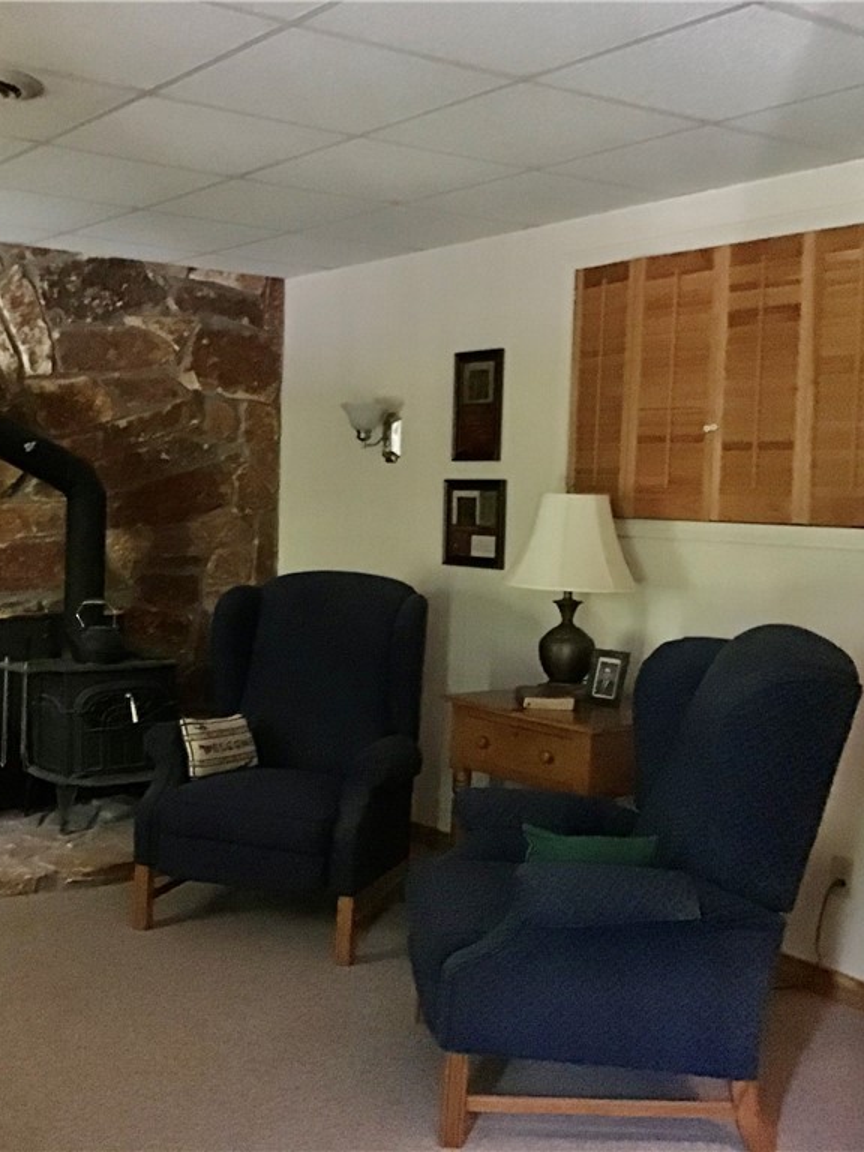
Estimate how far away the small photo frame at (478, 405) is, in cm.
491.0
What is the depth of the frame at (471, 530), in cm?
493.3
